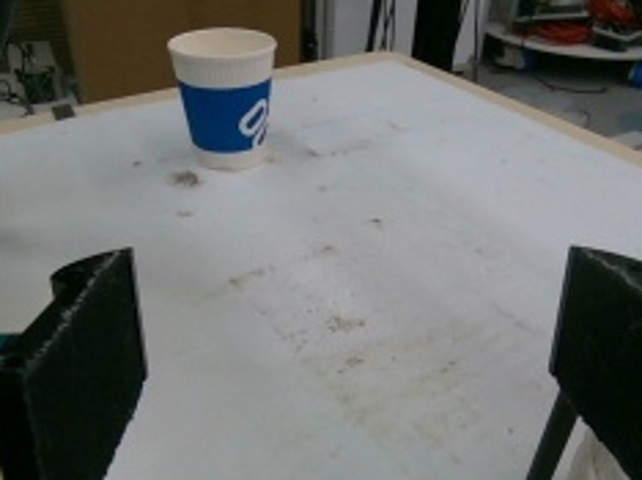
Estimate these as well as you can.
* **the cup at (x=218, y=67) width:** 0.065 m
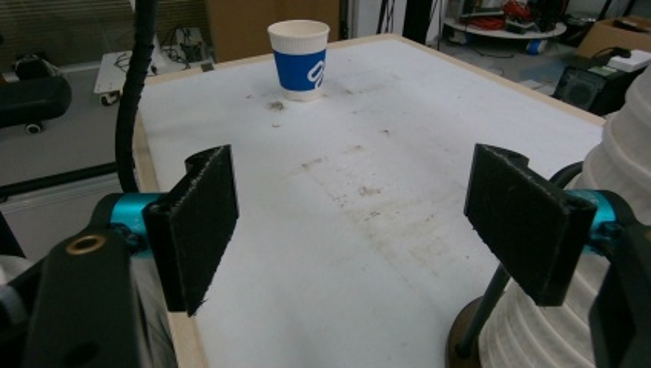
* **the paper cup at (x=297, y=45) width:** 0.066 m
